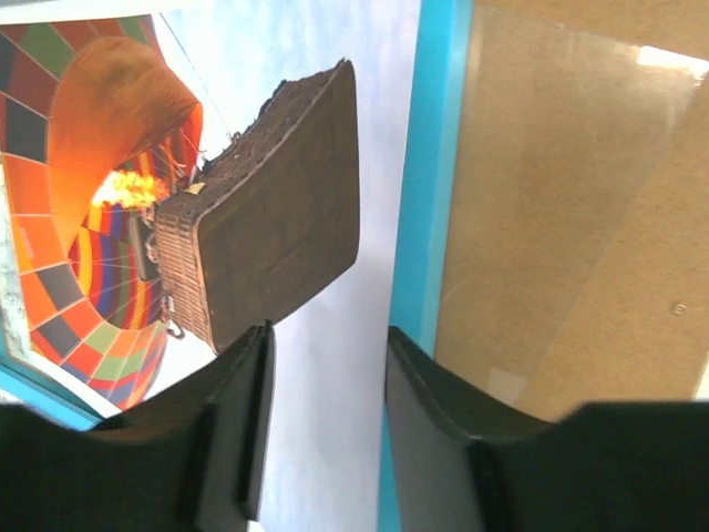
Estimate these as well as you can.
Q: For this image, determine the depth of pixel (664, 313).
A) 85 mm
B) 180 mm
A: B)
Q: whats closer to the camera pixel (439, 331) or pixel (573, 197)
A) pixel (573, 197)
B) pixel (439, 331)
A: A)
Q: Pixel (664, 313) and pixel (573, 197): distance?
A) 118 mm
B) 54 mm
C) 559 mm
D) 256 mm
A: B)
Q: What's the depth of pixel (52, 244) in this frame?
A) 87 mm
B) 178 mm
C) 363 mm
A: C)
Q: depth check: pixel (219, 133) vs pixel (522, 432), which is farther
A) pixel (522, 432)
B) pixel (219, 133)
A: B)
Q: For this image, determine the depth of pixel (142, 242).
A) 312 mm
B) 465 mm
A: A)
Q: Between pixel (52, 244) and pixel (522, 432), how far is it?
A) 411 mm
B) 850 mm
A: A)
